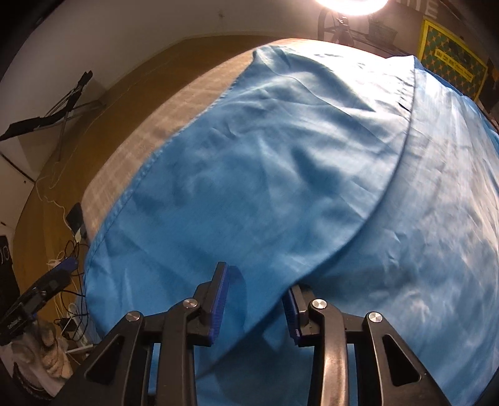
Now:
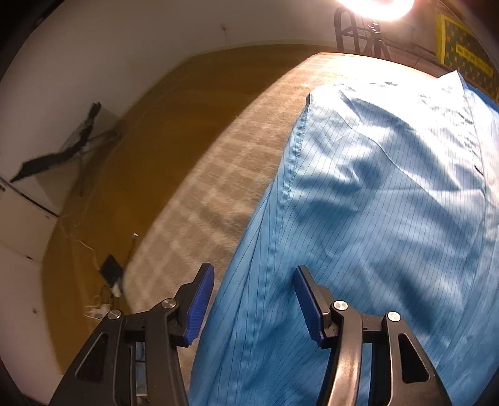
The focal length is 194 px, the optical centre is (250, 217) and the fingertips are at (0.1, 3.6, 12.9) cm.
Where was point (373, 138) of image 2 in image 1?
[295, 76]
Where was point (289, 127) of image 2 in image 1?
[232, 79]
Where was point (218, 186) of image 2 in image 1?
[170, 115]
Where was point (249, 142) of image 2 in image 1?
[201, 89]
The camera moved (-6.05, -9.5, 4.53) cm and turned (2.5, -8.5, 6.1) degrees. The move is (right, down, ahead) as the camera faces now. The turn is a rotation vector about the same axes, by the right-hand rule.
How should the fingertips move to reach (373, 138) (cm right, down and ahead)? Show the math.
In image 1: (295, 76)
Lens distortion: too large to triangulate
Depth by eye: about 15.7 cm
Right of the camera: about 12.7 cm
Down from the camera: about -8.1 cm
Offset = (right, down, depth) - fingertips = (12.7, -8.1, 15.7) - (0.1, 3.6, 12.9) = (12.6, -11.7, 2.8) cm
Is that point where the fingertips would close? no
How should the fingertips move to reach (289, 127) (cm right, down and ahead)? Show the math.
In image 1: (232, 79)
Lens distortion: too large to triangulate
Depth by eye: about 22.0 cm
Right of the camera: about 4.9 cm
Down from the camera: about -11.3 cm
Offset = (right, down, depth) - fingertips = (4.9, -11.3, 22.0) - (0.1, 3.6, 12.9) = (4.8, -14.9, 9.1) cm
Is that point where the fingertips would close? no
